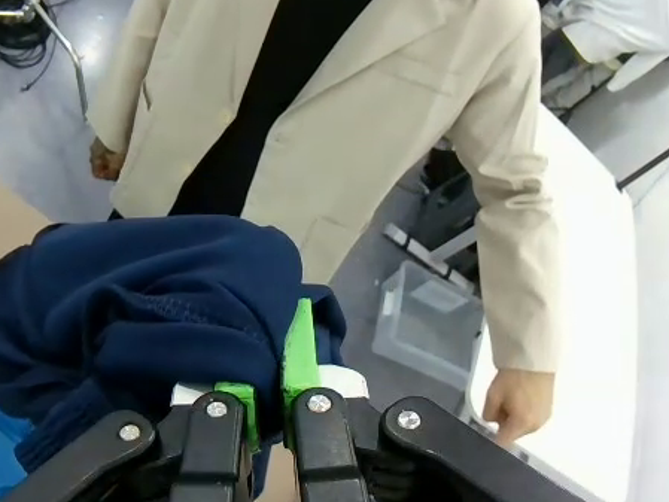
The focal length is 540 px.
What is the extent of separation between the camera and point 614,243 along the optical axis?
5.147 ft

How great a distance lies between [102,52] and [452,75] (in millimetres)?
1842

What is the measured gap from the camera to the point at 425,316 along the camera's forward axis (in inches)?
86.05

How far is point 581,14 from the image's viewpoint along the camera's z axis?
2.469 m

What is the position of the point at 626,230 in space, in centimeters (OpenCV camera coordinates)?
(99.3, -5.9, 165.7)

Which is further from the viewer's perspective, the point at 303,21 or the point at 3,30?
the point at 3,30

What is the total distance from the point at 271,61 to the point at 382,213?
185.3cm

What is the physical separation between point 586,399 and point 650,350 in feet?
3.198

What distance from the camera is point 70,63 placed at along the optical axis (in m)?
1.821

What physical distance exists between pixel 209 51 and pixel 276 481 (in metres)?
0.577

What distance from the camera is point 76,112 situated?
175.5 centimetres

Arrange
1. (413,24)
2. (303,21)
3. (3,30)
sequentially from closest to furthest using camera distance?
(413,24) < (303,21) < (3,30)

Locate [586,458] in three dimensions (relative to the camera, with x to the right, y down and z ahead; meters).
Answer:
(0.583, 0.475, 1.091)

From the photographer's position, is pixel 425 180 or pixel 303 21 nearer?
pixel 303 21

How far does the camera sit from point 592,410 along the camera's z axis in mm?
1170

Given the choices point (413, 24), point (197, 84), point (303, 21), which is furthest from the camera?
point (197, 84)

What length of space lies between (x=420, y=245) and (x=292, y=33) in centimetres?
188.2

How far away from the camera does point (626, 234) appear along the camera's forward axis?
1.645 meters

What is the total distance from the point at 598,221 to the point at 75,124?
179.5 cm

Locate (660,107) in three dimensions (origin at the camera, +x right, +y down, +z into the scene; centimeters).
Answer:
(187.8, -77.9, 262.7)

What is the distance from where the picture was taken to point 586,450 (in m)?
1.102

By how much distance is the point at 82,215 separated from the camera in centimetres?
162.1

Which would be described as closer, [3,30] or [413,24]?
[413,24]
